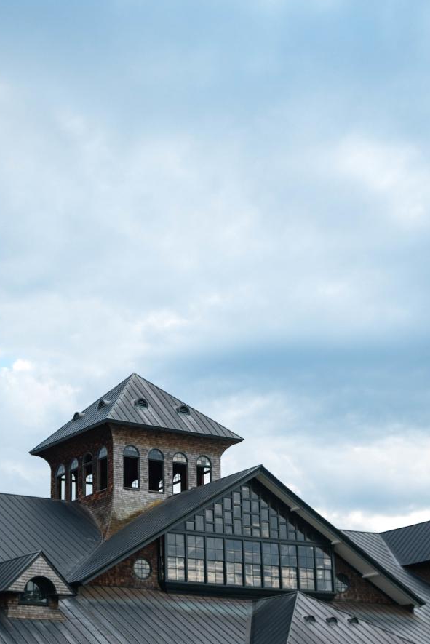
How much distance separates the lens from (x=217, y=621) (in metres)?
45.5

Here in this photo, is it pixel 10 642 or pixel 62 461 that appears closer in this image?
pixel 10 642

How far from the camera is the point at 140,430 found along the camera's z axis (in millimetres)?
54071

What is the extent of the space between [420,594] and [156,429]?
14.5 metres

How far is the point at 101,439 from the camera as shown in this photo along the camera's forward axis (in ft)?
176

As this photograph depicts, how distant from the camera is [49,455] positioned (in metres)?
57.5

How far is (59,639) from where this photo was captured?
40160 millimetres

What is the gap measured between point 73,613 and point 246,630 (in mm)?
7066

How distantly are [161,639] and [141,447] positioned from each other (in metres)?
12.9

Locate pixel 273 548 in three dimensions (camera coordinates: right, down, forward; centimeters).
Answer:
(244, 936, 4940)

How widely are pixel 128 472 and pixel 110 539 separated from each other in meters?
5.27

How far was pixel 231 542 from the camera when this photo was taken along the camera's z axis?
159 ft

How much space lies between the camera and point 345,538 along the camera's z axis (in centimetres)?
4955

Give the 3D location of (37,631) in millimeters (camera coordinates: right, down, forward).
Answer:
(-6041, 10531, 40340)

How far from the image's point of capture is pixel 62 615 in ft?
137

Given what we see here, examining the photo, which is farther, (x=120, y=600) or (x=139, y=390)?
(x=139, y=390)

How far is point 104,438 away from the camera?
176 ft

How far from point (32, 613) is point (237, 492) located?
1124 cm

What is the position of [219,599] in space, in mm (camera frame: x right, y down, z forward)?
(180, 11051, 47354)

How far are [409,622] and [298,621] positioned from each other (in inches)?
359

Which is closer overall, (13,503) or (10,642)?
(10,642)
